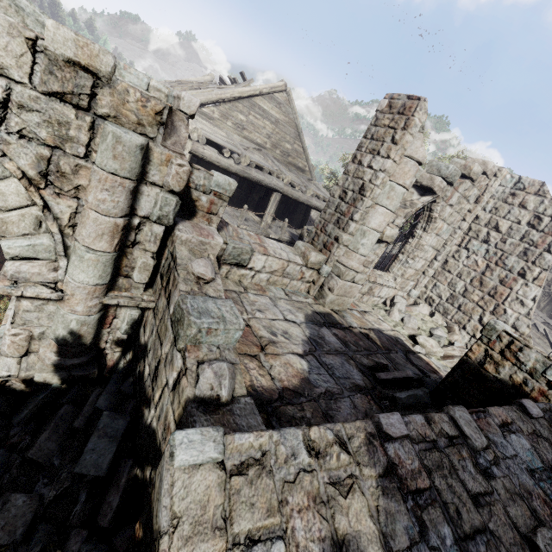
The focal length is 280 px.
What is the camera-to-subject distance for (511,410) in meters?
3.24

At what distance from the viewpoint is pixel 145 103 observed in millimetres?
3215

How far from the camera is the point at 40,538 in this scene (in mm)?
3016

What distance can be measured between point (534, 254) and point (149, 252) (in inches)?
426

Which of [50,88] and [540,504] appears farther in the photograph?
[50,88]

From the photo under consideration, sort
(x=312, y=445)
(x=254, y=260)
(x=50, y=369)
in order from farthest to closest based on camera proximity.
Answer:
1. (x=254, y=260)
2. (x=50, y=369)
3. (x=312, y=445)

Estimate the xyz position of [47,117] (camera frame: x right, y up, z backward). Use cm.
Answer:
(-240, 166, -289)

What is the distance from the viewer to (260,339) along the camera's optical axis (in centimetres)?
485

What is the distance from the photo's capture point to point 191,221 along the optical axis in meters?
4.86

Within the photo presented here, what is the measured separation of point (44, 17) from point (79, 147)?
1.11 meters

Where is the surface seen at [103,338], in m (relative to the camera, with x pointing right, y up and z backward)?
(-2.84, -1.03, -4.55)

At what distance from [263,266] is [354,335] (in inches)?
112

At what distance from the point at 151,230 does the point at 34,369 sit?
8.84ft

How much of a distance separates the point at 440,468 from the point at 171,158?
4.41 meters

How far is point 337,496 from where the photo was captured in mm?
1882

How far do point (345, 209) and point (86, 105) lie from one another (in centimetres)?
588

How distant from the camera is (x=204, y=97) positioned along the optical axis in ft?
37.3

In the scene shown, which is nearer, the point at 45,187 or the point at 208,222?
the point at 45,187

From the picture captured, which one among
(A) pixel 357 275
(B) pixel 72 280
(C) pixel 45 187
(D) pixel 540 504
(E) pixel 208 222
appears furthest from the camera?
(A) pixel 357 275

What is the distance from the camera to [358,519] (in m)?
1.83

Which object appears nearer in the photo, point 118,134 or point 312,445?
point 312,445

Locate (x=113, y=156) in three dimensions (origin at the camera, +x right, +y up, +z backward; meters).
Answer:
(-1.86, 1.37, -3.16)

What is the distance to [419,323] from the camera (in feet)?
30.7
